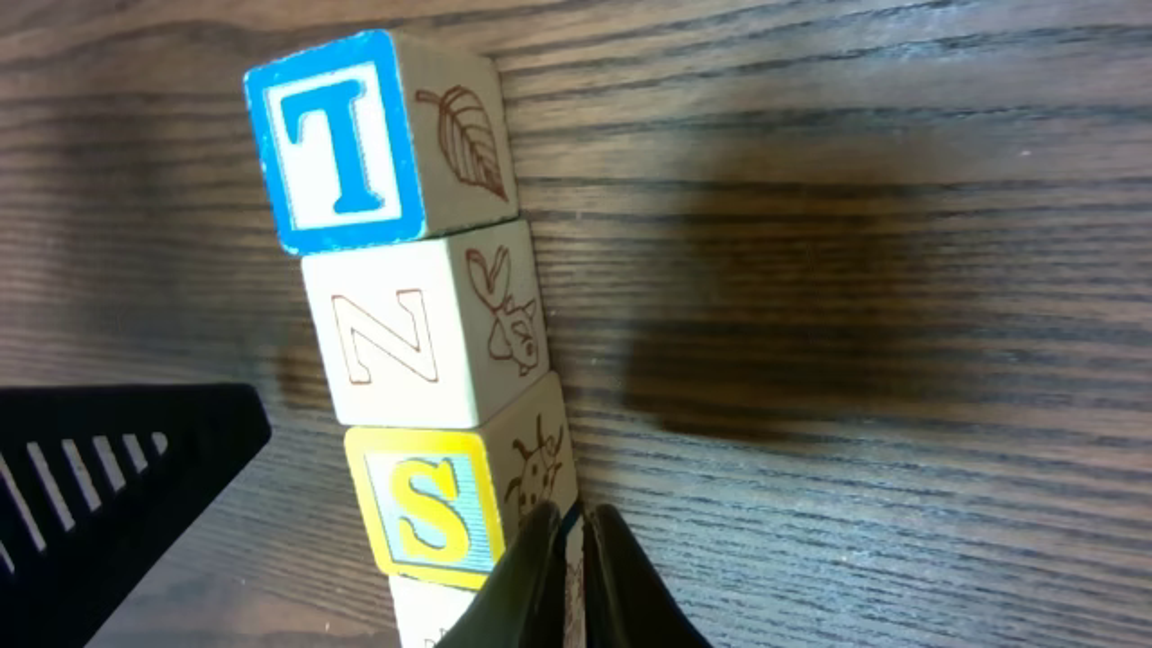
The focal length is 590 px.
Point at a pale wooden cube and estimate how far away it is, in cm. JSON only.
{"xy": [425, 306], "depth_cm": 9.0}
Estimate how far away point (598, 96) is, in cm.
10.2
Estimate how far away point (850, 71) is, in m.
0.087
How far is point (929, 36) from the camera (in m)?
0.082
